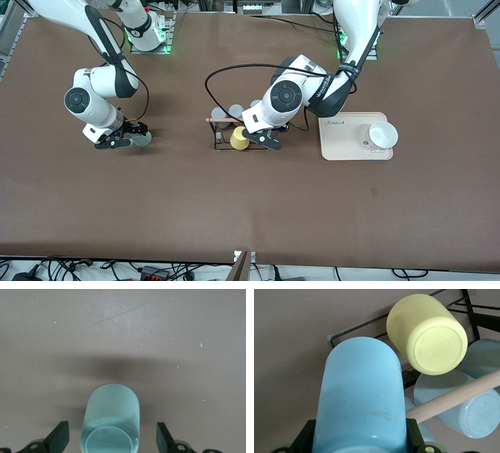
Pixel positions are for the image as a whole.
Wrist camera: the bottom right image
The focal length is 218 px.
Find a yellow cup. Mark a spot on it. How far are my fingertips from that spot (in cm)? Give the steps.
Where the fingertips would meet: at (362, 428), depth ≈ 16.4 cm
Yellow cup: at (427, 334), depth ≈ 19.3 cm
Forward = object depth - fingertip depth = 19.3 - 16.4 = 2.9 cm
Right of the fingertips ≈ 5.6 cm
Down from the fingertips ≈ -7.3 cm
Total distance = √(forward² + right² + down²) = √(2.9² + 5.6² + (-7.3)²) = 9.6 cm
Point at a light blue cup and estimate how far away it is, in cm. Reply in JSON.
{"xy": [360, 394], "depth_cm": 14.0}
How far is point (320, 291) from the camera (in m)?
0.318
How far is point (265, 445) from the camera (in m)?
0.367
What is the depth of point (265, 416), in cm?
35.4
